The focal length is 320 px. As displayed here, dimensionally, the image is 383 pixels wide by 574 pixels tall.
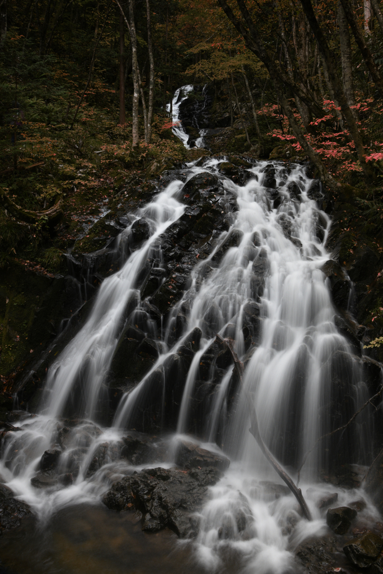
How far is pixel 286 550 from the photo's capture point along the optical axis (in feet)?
13.7

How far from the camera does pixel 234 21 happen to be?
808cm

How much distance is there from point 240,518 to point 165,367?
2.84 metres

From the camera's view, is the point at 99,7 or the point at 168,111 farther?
the point at 168,111

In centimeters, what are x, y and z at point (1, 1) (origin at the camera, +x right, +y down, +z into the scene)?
(-671, -1010, 1119)

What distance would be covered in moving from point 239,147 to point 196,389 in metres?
16.7

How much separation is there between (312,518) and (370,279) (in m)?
4.76

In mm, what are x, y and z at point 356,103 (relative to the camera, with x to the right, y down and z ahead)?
(5232, -5799, 9992)

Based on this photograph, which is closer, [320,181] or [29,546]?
[29,546]

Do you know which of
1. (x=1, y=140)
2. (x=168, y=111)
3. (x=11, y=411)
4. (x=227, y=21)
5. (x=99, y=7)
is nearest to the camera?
(x=11, y=411)

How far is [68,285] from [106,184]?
475 cm

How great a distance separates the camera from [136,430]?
20.4ft

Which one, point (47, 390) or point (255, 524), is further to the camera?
point (47, 390)

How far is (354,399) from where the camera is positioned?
211 inches

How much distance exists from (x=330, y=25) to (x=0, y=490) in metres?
19.9

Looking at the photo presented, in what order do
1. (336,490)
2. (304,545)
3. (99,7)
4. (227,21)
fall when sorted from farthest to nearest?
(99,7), (227,21), (336,490), (304,545)

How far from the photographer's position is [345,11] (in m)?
7.14

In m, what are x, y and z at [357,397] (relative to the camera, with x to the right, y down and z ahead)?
(2.81, 1.87, 5.35)

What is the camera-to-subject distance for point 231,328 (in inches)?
265

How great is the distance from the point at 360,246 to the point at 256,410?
461 centimetres

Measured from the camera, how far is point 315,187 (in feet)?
35.5

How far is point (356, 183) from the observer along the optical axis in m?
9.33

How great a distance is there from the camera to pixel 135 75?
1287 cm
